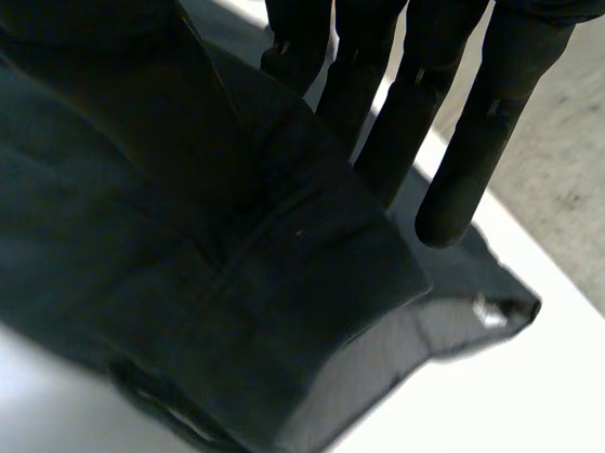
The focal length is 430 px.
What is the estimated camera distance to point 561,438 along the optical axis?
0.379 meters

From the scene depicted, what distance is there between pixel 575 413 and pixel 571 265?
0.233m

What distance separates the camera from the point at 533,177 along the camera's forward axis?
601 millimetres

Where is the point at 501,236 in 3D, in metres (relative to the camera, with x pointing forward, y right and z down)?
(0.551, 0.260, 0.013)

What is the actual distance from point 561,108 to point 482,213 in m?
0.182

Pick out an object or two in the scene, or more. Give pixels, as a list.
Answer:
- shorts (236, 304)

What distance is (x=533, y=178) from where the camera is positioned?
601 mm

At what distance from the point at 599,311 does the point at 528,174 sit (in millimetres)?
207

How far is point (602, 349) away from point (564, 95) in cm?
33.3

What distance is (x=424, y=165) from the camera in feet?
1.850

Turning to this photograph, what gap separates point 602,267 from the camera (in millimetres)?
551

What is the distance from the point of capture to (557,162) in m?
0.579

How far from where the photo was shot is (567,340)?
47.6 centimetres

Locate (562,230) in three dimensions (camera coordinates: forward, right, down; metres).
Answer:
(0.580, 0.358, 0.006)

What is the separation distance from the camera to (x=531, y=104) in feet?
1.960
